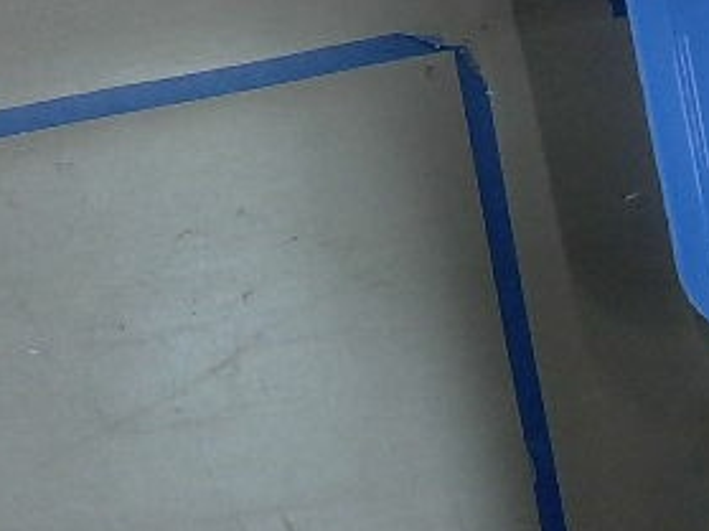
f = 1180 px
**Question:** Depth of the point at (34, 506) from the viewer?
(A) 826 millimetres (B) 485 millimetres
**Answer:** B

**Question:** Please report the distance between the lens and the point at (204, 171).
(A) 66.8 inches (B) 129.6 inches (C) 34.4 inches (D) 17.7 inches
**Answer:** D

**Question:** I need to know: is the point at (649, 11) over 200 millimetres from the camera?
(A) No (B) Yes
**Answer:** B

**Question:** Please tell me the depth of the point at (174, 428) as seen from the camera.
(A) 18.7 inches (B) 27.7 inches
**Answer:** A

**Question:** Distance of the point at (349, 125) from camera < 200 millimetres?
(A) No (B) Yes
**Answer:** A

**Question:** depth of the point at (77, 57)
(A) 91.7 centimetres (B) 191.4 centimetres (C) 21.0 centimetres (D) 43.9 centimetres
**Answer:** D

